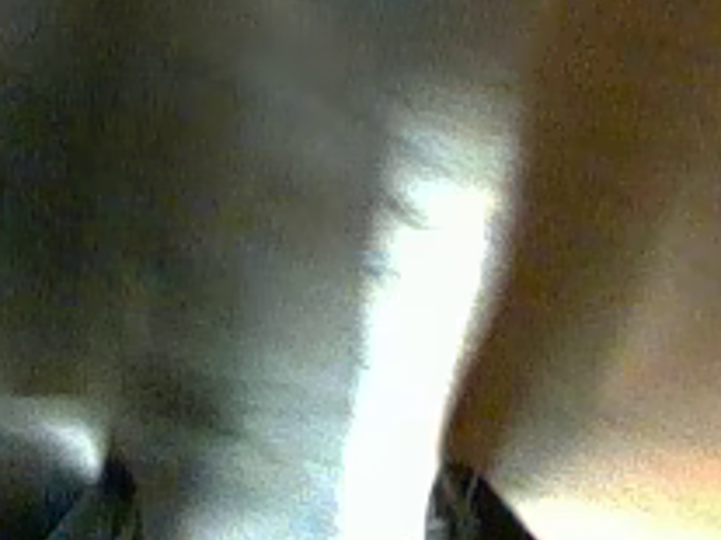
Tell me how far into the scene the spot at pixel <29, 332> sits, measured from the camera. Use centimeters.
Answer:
9.3 cm
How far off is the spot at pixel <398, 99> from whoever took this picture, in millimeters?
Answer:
77 mm
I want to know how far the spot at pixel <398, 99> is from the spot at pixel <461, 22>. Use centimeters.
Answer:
0.7 cm
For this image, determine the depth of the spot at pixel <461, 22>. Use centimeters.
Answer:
7.3 cm
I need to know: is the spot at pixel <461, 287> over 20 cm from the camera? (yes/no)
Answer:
no
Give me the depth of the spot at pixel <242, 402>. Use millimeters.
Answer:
95 mm
